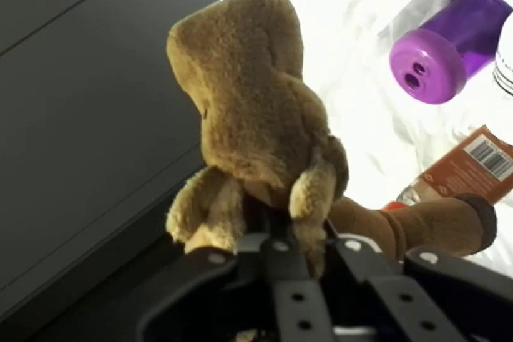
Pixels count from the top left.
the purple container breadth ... 3.9 centimetres
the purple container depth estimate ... 23.9 centimetres
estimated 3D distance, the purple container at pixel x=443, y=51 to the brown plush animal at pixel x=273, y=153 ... 15.0 centimetres
